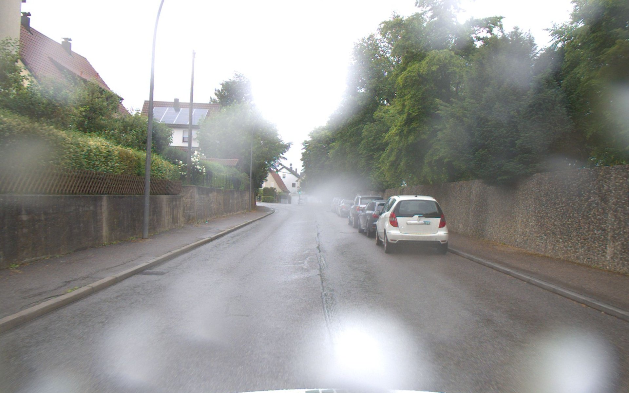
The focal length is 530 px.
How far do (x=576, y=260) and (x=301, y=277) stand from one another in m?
7.09

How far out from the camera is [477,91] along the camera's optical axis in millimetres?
16558

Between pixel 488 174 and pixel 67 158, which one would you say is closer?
pixel 67 158

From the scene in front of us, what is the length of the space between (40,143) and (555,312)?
1026cm

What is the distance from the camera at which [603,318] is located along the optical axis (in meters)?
6.93

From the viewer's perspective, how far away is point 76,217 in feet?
41.1

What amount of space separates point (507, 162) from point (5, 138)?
14295 mm

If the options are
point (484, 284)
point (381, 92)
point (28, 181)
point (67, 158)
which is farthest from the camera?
point (381, 92)

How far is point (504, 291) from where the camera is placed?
8821mm

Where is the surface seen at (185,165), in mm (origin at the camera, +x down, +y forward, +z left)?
(-1347, 26524, 6738)

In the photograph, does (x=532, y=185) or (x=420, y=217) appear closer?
(x=420, y=217)

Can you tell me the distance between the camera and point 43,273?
373 inches

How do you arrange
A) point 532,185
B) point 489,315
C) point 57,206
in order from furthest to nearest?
point 532,185
point 57,206
point 489,315

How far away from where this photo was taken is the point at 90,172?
1374 cm

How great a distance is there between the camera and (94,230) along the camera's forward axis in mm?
13472

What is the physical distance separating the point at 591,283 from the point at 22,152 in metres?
11.0

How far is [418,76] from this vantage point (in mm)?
24390

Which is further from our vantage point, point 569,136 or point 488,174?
point 488,174

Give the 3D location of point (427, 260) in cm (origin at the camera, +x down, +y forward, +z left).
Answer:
(161, 1340, -272)

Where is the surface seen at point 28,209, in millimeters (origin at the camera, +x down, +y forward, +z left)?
(303, 10465, 5748)

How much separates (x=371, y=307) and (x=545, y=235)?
921 centimetres

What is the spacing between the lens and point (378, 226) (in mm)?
17675

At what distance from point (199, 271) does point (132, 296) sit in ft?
9.21
